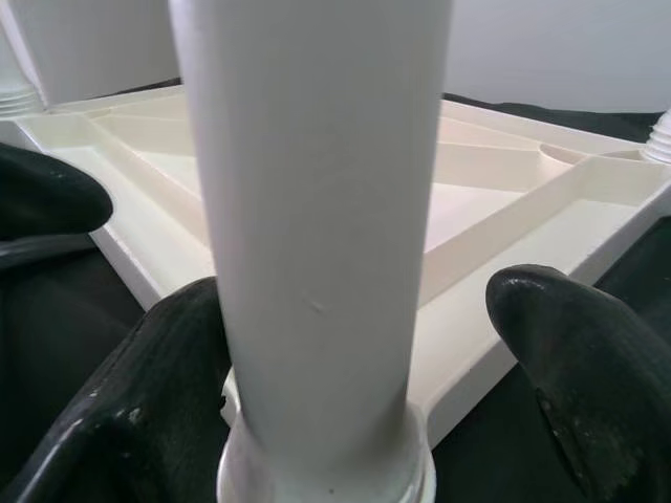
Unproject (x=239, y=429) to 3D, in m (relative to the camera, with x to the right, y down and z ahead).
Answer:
(-0.018, 0.035, 0.079)

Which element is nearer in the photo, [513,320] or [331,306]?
[331,306]

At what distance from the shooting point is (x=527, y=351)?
0.084 metres

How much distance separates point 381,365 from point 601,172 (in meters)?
0.251

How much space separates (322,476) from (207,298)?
0.037m

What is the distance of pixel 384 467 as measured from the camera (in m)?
0.077

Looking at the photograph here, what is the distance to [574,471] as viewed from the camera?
0.069 meters

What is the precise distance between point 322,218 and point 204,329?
30 mm

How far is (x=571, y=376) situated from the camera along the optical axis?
0.067 meters

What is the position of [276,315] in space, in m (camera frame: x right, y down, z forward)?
(-0.009, 0.010, 0.061)

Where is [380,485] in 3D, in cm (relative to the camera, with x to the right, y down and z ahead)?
(0.8, 4.4, 7.6)

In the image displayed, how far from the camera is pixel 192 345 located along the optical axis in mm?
67

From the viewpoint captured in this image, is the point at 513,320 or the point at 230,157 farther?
the point at 513,320

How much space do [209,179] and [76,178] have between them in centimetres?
7.6

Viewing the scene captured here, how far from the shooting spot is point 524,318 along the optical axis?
0.274ft

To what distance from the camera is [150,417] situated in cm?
5.8

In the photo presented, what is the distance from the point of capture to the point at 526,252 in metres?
0.204

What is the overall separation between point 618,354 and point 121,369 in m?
0.072

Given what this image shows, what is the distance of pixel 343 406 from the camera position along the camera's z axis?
7.2 cm

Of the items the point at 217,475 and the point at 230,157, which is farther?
the point at 217,475

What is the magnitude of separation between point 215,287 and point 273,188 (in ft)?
0.099
